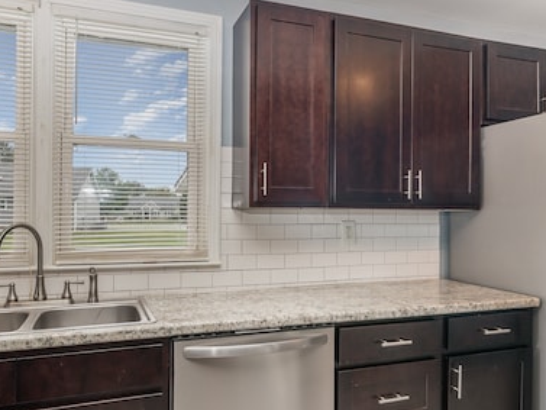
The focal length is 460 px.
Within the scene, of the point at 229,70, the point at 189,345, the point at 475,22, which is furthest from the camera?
the point at 475,22

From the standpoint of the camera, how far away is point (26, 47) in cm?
218

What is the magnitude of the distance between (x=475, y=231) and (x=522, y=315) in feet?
1.97

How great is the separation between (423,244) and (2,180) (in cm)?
239

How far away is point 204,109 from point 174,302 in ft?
3.33

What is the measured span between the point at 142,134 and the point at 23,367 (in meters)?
1.28

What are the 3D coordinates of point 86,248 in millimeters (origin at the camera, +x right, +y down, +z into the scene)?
(-917, 216, 2230)

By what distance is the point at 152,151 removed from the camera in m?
2.39

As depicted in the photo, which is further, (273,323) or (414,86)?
(414,86)

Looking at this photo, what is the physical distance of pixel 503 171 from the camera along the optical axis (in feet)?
8.23

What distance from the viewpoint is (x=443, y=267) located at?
2983 mm

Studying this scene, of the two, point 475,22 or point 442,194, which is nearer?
point 442,194

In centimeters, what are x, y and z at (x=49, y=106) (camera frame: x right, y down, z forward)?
(-105, -46, 219)

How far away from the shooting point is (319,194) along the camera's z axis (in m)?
2.25

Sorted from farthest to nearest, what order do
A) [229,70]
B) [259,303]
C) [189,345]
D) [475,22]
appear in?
[475,22] > [229,70] > [259,303] > [189,345]

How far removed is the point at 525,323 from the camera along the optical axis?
225 cm

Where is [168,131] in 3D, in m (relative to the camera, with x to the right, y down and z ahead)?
(-0.54, -0.38, 2.42)

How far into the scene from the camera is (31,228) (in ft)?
6.61

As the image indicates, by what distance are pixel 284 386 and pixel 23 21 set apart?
79.3 inches

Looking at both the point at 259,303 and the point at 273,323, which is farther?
the point at 259,303

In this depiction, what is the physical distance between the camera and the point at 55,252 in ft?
7.08

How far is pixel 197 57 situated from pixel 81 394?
5.69 feet

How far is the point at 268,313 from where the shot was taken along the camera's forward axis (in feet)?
6.06
